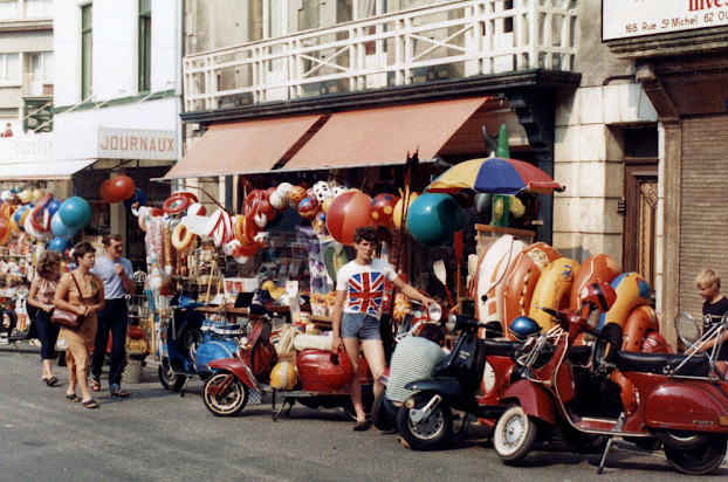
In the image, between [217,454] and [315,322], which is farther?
[315,322]

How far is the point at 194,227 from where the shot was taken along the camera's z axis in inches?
662

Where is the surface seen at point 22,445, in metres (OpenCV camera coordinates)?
(-2.80, 1.67, 9.66)

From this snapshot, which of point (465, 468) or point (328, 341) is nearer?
point (465, 468)

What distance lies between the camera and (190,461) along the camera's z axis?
29.6 feet

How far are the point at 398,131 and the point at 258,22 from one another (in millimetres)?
6039

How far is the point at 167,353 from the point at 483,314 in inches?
144

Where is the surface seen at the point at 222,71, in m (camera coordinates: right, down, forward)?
(-2.47, -2.96, 20.64)

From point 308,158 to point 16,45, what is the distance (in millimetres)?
38155

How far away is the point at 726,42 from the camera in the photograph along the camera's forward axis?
469 inches

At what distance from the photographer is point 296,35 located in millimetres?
17844

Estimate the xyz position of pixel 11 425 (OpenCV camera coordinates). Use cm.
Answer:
(-319, 166, 1063)

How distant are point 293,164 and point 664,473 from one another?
888cm

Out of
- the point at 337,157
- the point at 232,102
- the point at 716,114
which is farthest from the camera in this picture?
the point at 232,102

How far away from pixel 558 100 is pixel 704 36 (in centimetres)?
264

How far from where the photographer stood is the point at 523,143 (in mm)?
14766

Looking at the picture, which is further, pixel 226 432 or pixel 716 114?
pixel 716 114

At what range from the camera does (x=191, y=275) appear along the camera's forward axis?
17.1 m

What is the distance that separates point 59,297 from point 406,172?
12.6 feet

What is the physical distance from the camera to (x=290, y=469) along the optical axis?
8727 mm

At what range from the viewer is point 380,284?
10562 millimetres

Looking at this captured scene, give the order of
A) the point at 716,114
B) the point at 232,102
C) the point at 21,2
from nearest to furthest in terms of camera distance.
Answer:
1. the point at 716,114
2. the point at 232,102
3. the point at 21,2

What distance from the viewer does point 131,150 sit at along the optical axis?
20.4 metres
